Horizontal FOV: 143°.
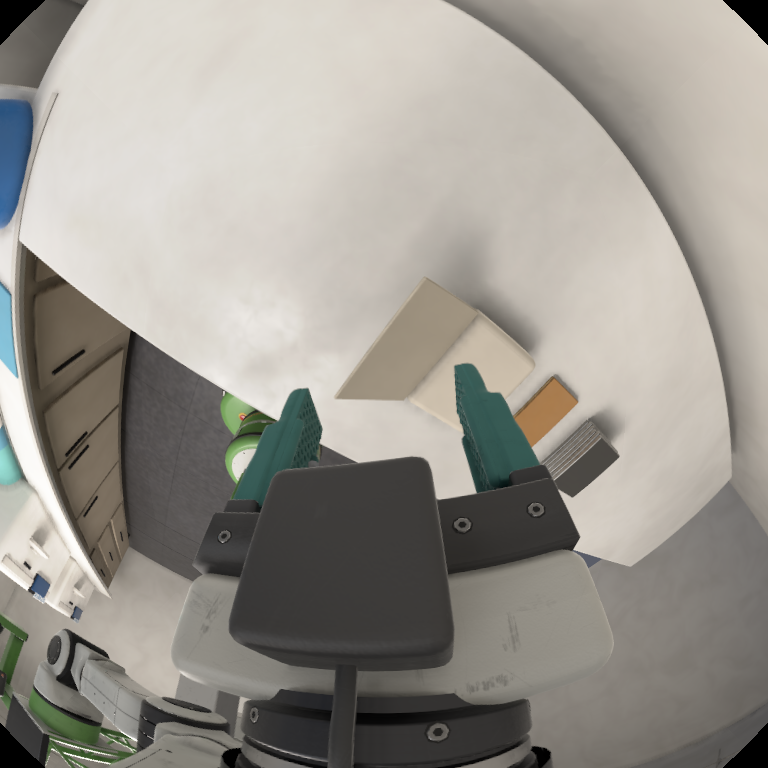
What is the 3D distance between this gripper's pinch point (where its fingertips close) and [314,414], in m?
0.04

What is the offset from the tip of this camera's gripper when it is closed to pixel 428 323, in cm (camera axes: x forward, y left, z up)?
(16.4, -4.7, 7.2)

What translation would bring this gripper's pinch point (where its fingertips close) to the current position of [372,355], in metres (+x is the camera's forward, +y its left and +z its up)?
(0.151, 0.012, 0.036)

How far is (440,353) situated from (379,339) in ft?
0.39

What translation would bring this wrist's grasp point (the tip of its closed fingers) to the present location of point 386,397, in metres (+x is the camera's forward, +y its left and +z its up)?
(0.236, -0.003, -0.009)

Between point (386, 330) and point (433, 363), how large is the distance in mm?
125

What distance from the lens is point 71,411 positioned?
0.88 metres

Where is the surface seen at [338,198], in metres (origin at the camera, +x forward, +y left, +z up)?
(0.338, 0.057, 0.234)

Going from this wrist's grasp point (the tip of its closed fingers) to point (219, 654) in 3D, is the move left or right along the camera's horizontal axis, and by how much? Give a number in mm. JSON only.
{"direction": "left", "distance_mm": 34}

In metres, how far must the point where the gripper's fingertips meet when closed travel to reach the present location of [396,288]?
0.28

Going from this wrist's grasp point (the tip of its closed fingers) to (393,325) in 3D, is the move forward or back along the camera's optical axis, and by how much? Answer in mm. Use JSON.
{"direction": "forward", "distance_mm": 133}

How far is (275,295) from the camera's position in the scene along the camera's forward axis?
402 mm

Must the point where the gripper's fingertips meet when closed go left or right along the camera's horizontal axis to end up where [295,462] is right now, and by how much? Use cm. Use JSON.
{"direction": "left", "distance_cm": 3.7}

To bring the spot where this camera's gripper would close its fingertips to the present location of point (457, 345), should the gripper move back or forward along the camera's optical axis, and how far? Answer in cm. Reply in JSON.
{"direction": "forward", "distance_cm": 23.2}

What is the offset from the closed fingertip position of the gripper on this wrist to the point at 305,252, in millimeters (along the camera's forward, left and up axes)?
(215, 104, 181)

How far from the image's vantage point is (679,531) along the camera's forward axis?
2125 millimetres

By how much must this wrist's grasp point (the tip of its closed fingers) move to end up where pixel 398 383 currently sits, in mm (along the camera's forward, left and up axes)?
(226, -18, 8)

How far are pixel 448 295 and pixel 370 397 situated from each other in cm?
15.1

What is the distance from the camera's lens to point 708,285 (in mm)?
441

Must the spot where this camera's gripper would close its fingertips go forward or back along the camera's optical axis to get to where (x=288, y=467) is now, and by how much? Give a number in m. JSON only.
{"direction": "back", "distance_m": 0.051}
